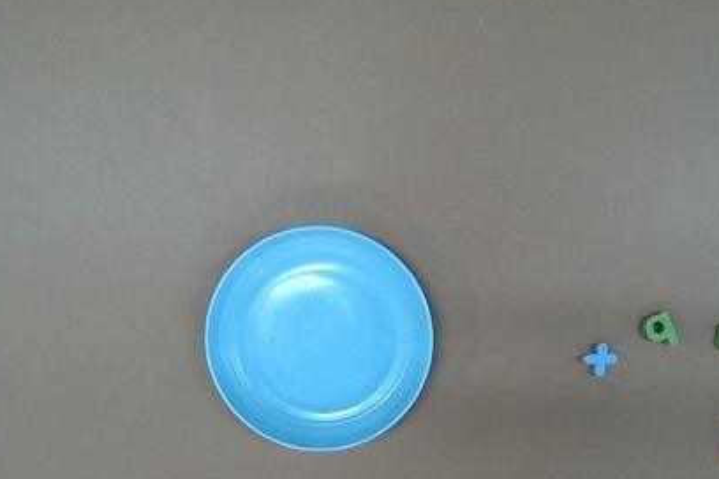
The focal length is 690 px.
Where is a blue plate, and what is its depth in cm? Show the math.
Pixel: (318, 340)
Endpoints: (205, 338), (432, 338)
Apparent span = 432 − 205 = 227 px
Actual span ≈ 19.9 cm
Distance from the camera = focal length × actual span / apparent span = 690 × 19.9 / 227 = 60.5 cm
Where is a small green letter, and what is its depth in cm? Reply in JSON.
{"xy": [659, 328], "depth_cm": 62.0}
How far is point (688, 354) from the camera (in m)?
0.624
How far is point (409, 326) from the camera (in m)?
0.611
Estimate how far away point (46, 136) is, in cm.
60.0
